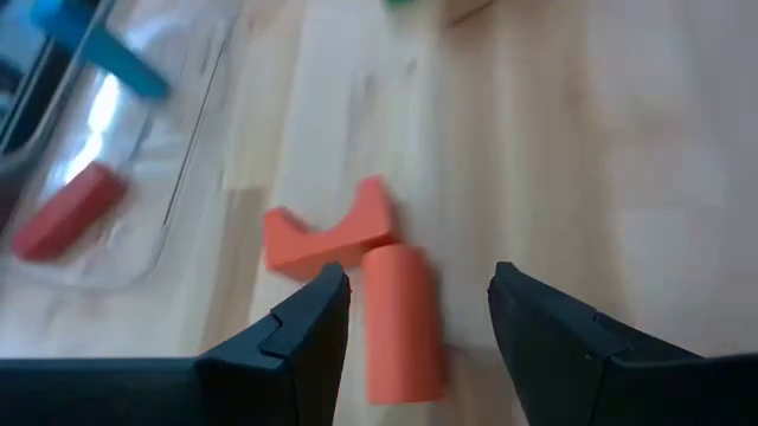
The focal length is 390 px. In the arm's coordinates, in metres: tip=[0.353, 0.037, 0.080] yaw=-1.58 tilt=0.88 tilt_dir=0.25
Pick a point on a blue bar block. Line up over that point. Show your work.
Blue bar block: pixel (101, 47)
Spot straight below the gripper: (455, 331)
Gap right in the image ≈ -0.195 m
Gap up in the image ≈ 0.172 m
Image right, in the arm's axes = (cos(yaw), sin(yaw)) = (cos(-1.58), sin(-1.58)) = (-0.009, -1.000)
Image up, in the arm's axes = (-sin(yaw), cos(yaw)) = (1.000, -0.009)
Move = gap right * image right + gap up * image up = -0.195 * (-0.009, -1.000) + 0.172 * (1.000, -0.009) = (0.174, 0.193) m
Goal = tip + move = (0.353, 0.037) + (0.174, 0.193) = (0.527, 0.230) m
Length of the move = sqrt(0.174^2 + 0.193^2) = 0.260 m
Lined up before moving (within 0.02 m)? 0.260 >= 0.02, so no
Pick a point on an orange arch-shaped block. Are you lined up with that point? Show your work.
Orange arch-shaped block: pixel (332, 231)
Spot straight below the gripper: (455, 331)
Gap right in the image ≈ -0.045 m
Gap up in the image ≈ 0.040 m
Image right, in the arm's axes = (cos(yaw), sin(yaw)) = (cos(-1.58), sin(-1.58)) = (-0.009, -1.000)
Image up, in the arm's axes = (-sin(yaw), cos(yaw)) = (1.000, -0.009)
Move = gap right * image right + gap up * image up = -0.045 * (-0.009, -1.000) + 0.040 * (1.000, -0.009) = (0.040, 0.045) m
Goal = tip + move = (0.353, 0.037) + (0.040, 0.045) = (0.393, 0.082) m
Length of the move = sqrt(0.040^2 + 0.045^2) = 0.060 m
Lined up (within 0.02 m)? 0.060 >= 0.02, so no
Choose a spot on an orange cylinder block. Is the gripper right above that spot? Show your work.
Orange cylinder block: pixel (403, 320)
Spot straight below the gripper: (455, 331)
Gap right in the image ≈ -0.017 m
Gap up in the image ≈ 0.001 m
Image right, in the arm's axes = (cos(yaw), sin(yaw)) = (cos(-1.58), sin(-1.58)) = (-0.009, -1.000)
Image up, in the arm's axes = (-sin(yaw), cos(yaw)) = (1.000, -0.009)
Move = gap right * image right + gap up * image up = -0.017 * (-0.009, -1.000) + 0.001 * (1.000, -0.009) = (0.001, 0.017) m
Goal = tip + move = (0.353, 0.037) + (0.001, 0.017) = (0.354, 0.054) m
Length of the move = sqrt(0.001^2 + 0.017^2) = 0.017 m
Lined up (within 0.02 m)? 0.017 < 0.02, so yes
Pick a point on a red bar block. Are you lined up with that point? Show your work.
Red bar block: pixel (65, 213)
Spot straight below the gripper: (455, 331)
Gap right in the image ≈ -0.239 m
Gap up in the image ≈ 0.084 m
Image right, in the arm's axes = (cos(yaw), sin(yaw)) = (cos(-1.58), sin(-1.58)) = (-0.009, -1.000)
Image up, in the arm's axes = (-sin(yaw), cos(yaw)) = (1.000, -0.009)
Move = gap right * image right + gap up * image up = -0.239 * (-0.009, -1.000) + 0.084 * (1.000, -0.009) = (0.086, 0.238) m
Goal = tip + move = (0.353, 0.037) + (0.086, 0.238) = (0.439, 0.275) m
Length of the move = sqrt(0.086^2 + 0.238^2) = 0.253 m
Lined up (within 0.02 m)? 0.253 >= 0.02, so no
